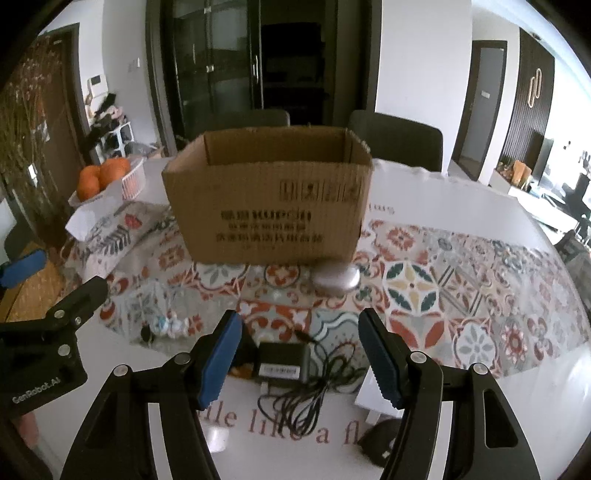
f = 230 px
Pixel (183, 327) from pixel (336, 281), distance, in cm?
19.1 cm
Need depth of pixel (181, 192) from the camera. I need it in cm.
23.3 cm
Distance between pixel (327, 281) and pixel (226, 279) please
I need it in cm.
13.6 cm
Determine whether pixel (192, 346) or pixel (409, 150) is closer to the camera.
pixel (192, 346)
